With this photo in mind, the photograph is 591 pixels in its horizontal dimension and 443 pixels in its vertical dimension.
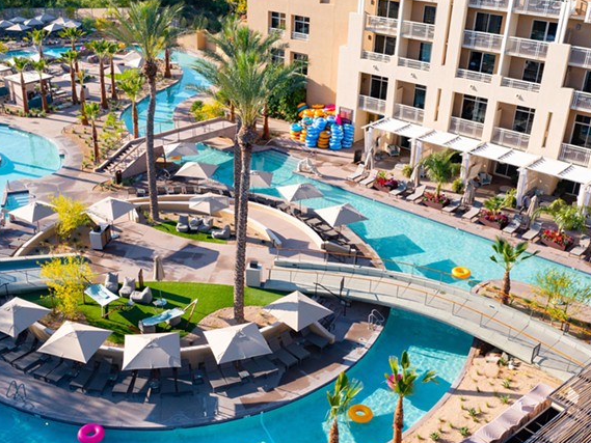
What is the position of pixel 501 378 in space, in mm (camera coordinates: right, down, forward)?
(8364, 6428, 27531)

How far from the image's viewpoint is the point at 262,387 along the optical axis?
26.5 m

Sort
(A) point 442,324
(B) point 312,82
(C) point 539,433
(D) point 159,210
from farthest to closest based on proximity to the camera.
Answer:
1. (B) point 312,82
2. (D) point 159,210
3. (A) point 442,324
4. (C) point 539,433

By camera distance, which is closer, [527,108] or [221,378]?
[221,378]

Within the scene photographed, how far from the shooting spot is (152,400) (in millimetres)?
25401

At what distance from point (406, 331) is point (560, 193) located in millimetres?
18479

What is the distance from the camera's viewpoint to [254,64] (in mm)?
27219

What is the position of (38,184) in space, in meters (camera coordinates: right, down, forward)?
(-17.26, -2.54, 43.18)

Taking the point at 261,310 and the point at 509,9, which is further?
the point at 509,9

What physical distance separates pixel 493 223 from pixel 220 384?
20984mm

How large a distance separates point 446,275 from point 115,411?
737 inches

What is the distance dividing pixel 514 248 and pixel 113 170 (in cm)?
2623

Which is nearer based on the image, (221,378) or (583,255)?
(221,378)

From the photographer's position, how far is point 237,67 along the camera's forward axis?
26.5m

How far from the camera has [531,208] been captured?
39078 millimetres

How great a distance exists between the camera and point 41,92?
57.9 m

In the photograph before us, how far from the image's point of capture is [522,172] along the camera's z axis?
135ft

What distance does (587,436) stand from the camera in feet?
69.0

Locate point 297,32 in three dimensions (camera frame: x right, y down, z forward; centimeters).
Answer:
(10, -1537, 5465)

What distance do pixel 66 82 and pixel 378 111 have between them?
111ft

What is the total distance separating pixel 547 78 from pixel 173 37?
24927 millimetres

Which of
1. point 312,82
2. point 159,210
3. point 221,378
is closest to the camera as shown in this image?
point 221,378

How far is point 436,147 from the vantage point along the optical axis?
153 ft
